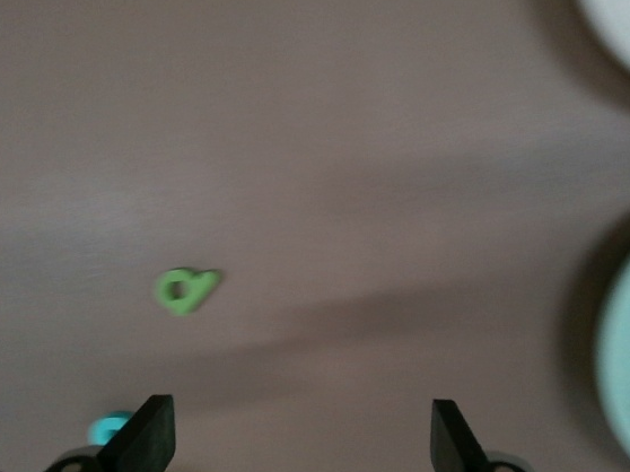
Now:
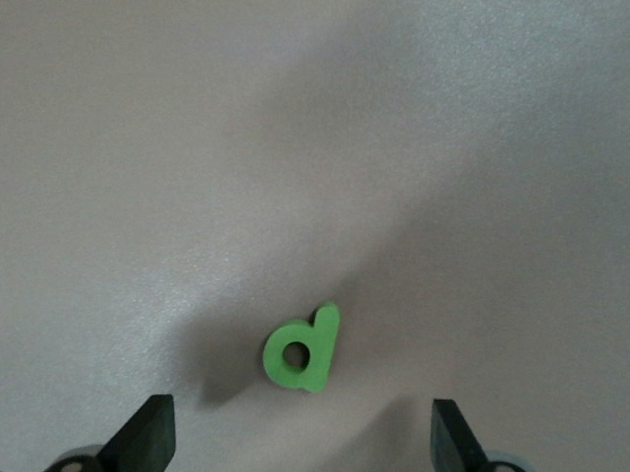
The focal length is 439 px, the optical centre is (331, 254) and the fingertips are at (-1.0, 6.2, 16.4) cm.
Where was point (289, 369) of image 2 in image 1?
[168, 296]
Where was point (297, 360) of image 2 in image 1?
[175, 292]
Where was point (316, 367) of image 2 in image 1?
[183, 302]
